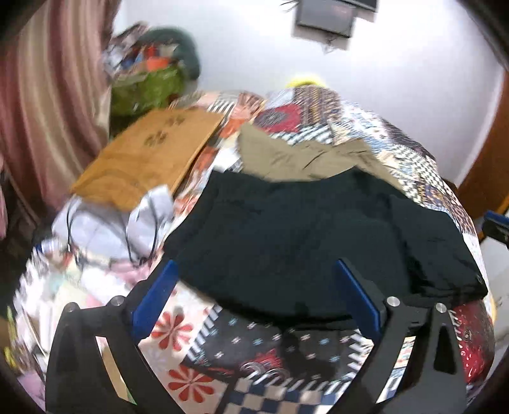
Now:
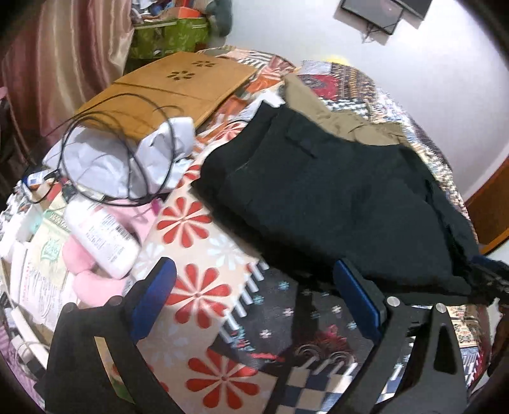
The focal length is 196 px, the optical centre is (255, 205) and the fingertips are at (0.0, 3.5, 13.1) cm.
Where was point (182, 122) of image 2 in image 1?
[158, 193]
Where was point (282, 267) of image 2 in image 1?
[233, 309]
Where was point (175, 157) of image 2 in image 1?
[159, 224]
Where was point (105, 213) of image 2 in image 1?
[114, 275]
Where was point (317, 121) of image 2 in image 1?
[268, 170]
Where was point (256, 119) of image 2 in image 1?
[206, 190]
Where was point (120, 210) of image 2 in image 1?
[125, 271]
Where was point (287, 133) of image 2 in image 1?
[233, 197]
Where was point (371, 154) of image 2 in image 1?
[320, 189]
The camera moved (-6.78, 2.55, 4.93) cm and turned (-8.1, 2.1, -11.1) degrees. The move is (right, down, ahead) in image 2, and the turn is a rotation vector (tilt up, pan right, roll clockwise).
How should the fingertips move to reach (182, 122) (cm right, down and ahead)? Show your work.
Same point in image 1: (158, 193)
Lens distortion: large, but it has little effect on this depth
Without the rotation = (158, 193) rotated by (8.1, -2.1, 11.1) degrees = (153, 144)
Parallax in x = 153 - 182 = -29 px
Pixels from centre = 153 - 255 = -102 px
Depth = (focal length × move right - pixels from centre × move ahead) / parallax = (196 × (-6.78) - (-102) × 4.93) / (-29) = (-1328.88 - (-502.86)) / (-29) = -826.02 / (-29) = 28.5 cm
Right of the camera ≈ -12.1 cm
Down from the camera ≈ -13.6 cm
Offset = (right, down, depth) - fingertips = (-12.1, -13.6, 28.5) - (0.0, 3.5, 13.1) = (-12.1, -17.1, 15.4) cm
Would closing now pinch that exact spot? no
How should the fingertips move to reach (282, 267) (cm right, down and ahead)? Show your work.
Same point in image 1: (233, 309)
Lens distortion: too large to triangulate
Depth ≈ 13.9 cm
Right of the camera ≈ 2.0 cm
Down from the camera ≈ 4.6 cm
Offset = (right, down, depth) - fingertips = (2.0, 4.6, 13.9) - (0.0, 3.5, 13.1) = (2.0, 1.1, 0.8) cm
Would closing now pinch that exact spot? maybe
